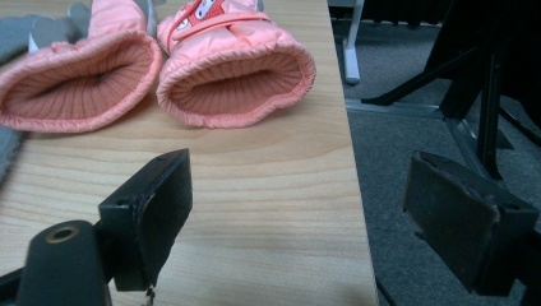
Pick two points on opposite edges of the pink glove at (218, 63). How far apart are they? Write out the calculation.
Actual span ~ 9.0 cm
Edge pixels: (165, 63), (314, 63)
Span in pixels = 314 - 165 = 149 px
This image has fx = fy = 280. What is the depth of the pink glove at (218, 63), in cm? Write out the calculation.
Distance from the camera = focal length * actual span / span in pixels = 280 * 9.0 / 149 = 16.9 cm
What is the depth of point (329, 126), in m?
0.193
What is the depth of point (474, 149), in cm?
104.0
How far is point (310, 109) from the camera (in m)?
0.208
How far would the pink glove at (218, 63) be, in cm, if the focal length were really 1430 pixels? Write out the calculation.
Distance from the camera = focal length * actual span / span in pixels = 1430 * 9.0 / 149 = 86.4 cm
